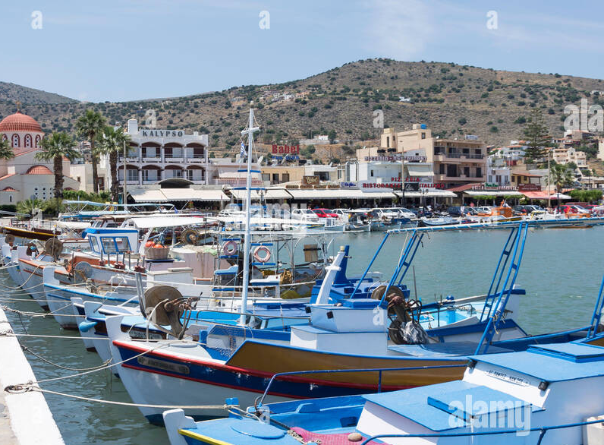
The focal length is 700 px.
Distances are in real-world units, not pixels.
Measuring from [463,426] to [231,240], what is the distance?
54.4 feet

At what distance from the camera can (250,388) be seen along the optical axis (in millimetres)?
12050

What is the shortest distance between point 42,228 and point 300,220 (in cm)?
2227

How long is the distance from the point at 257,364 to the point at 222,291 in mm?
7202

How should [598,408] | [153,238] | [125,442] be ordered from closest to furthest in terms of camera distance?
1. [598,408]
2. [125,442]
3. [153,238]

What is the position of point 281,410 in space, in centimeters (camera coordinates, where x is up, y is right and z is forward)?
(-273, -30, 1013)

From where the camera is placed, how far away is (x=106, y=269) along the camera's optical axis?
22437 mm

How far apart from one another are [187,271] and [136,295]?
7.23 ft

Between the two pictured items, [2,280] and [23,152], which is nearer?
[2,280]

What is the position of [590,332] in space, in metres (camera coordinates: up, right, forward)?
(-2.21, 5.73, 14.27)

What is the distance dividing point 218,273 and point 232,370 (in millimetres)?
8474

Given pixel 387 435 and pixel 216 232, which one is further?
pixel 216 232

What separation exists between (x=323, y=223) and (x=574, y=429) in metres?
12.4

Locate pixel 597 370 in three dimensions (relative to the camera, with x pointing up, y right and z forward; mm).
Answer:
(-1936, 3854, 9348)

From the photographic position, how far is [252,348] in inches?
473

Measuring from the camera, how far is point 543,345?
403 inches

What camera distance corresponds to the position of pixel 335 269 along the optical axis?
13070 millimetres

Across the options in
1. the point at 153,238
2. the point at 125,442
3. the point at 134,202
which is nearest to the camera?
the point at 125,442

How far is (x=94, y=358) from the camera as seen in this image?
58.9 ft

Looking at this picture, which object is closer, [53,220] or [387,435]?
[387,435]

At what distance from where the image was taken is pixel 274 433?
827cm

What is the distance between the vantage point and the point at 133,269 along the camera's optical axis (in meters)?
22.9

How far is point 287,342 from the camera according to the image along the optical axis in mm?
13337
